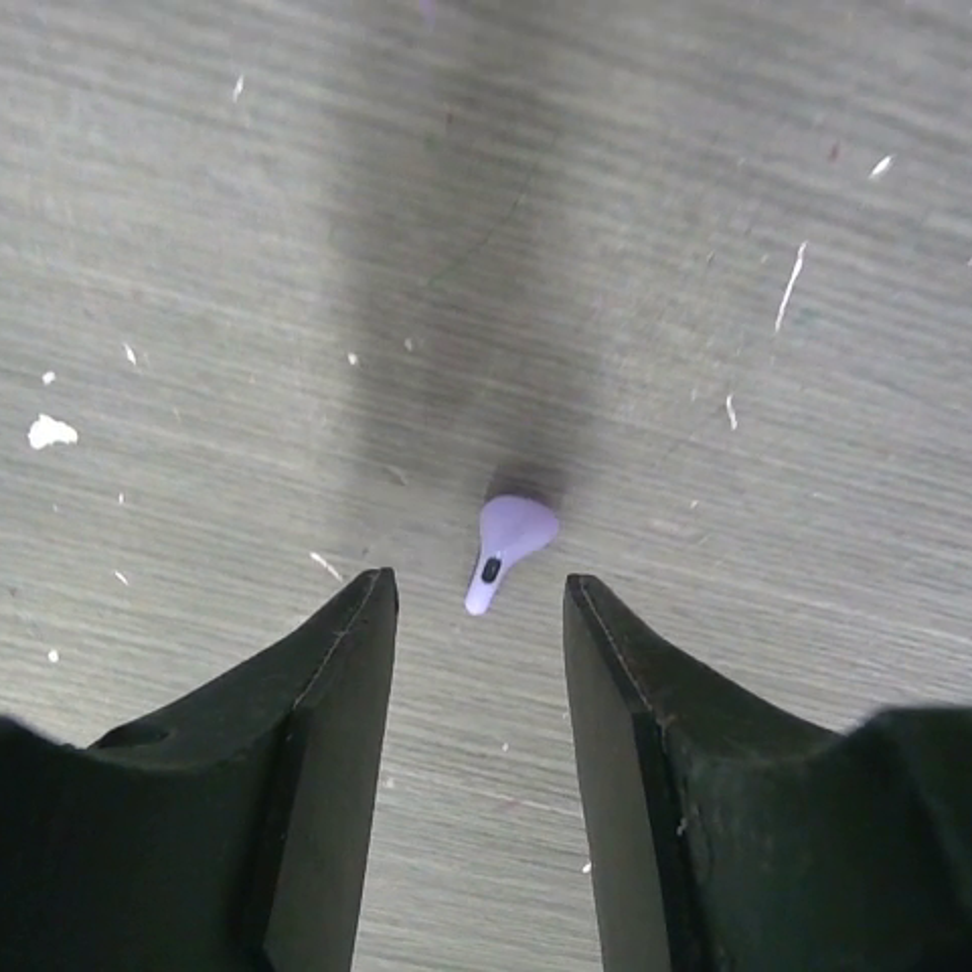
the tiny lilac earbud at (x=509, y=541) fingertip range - 2.0 cm
